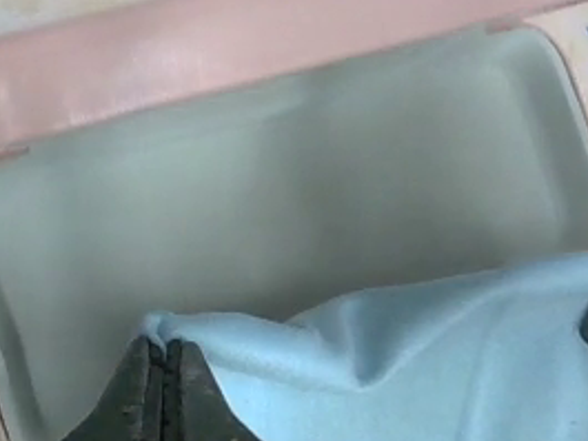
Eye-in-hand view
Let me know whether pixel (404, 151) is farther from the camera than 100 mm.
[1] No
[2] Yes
2
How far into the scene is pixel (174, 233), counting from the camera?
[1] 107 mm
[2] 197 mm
2
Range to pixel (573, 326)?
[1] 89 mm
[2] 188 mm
2
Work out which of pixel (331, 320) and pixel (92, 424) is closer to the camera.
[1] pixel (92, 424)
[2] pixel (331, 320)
1
